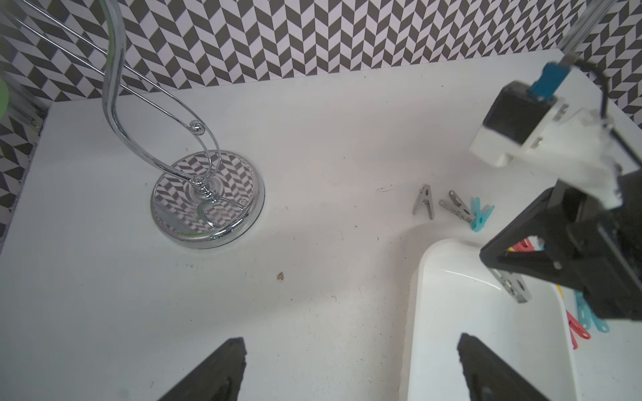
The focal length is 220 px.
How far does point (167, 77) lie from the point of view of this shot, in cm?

42.3 cm.

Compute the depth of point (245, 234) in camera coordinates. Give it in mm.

322 mm.

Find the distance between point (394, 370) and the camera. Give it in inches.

10.5 in.

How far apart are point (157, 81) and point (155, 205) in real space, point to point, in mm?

269 mm.

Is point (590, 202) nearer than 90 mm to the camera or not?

No.

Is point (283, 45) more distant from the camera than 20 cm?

Yes.

